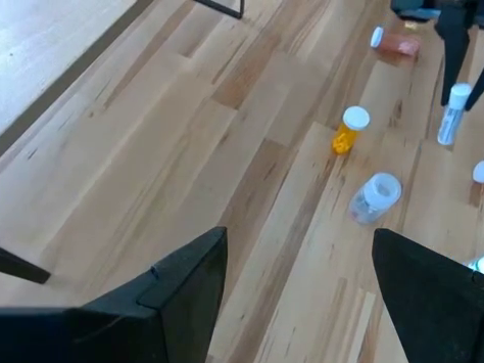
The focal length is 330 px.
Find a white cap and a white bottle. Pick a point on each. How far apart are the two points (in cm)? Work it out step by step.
White cap: at (354, 117), depth ≈ 34.4 cm
White bottle: at (378, 195), depth ≈ 31.2 cm
Difference across the image ≈ 8.2 cm
Depth difference = 34.4 − 31.2 = 3.2 cm
Straight-line distance = √(difference across the image² + depth difference²) = √(8.2² + 3.2²) = 8.8 cm
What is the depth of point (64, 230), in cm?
31.9
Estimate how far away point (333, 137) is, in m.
0.402
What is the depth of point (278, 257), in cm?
33.4
